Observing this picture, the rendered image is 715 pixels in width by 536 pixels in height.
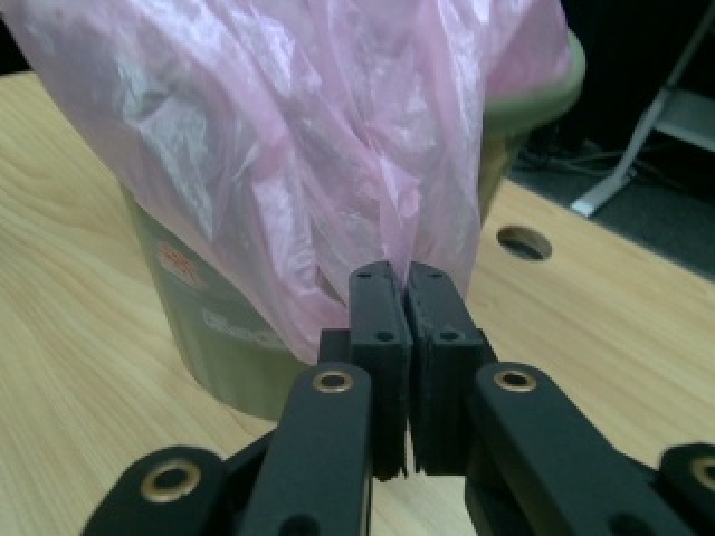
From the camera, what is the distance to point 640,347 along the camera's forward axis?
35.2cm

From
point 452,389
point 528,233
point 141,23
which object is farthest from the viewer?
point 528,233

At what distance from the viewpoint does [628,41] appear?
1.51 meters

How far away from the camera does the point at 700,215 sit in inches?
67.83

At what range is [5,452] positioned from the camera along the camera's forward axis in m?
0.24

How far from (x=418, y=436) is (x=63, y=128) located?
20.19 inches

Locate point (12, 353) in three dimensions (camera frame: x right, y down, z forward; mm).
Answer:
(-202, 50, 280)

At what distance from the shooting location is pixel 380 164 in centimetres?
11.7

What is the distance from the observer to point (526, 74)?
16.1 cm

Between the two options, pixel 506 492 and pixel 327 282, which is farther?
pixel 327 282

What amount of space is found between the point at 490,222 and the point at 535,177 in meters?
1.48

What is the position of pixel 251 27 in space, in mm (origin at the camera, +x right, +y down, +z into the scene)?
(-25, -57, 115)

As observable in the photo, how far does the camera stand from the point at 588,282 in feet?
1.31

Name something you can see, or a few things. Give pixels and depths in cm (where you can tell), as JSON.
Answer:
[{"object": "bin", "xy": [222, 345], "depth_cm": 22.9}, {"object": "pink film", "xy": [331, 168]}]

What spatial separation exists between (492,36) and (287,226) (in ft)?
0.27

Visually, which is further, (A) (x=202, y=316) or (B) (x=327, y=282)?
(A) (x=202, y=316)

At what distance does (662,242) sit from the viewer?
157.8 centimetres

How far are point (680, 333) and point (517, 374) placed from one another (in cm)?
37.0
